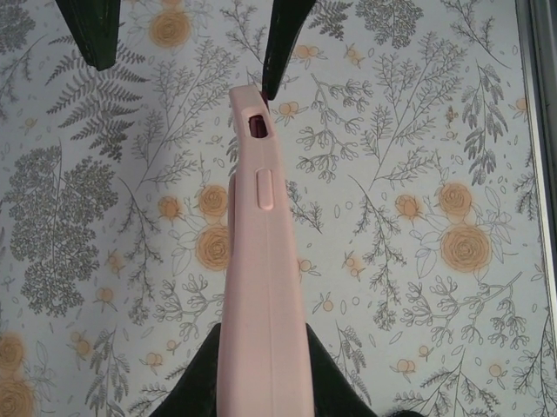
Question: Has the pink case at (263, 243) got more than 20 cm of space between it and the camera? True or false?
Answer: false

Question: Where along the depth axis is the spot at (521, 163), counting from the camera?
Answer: ~32.7 cm

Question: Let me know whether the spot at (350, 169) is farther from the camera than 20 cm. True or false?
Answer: true

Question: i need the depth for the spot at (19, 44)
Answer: ~35.3 cm

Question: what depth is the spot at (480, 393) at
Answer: ~29.9 cm

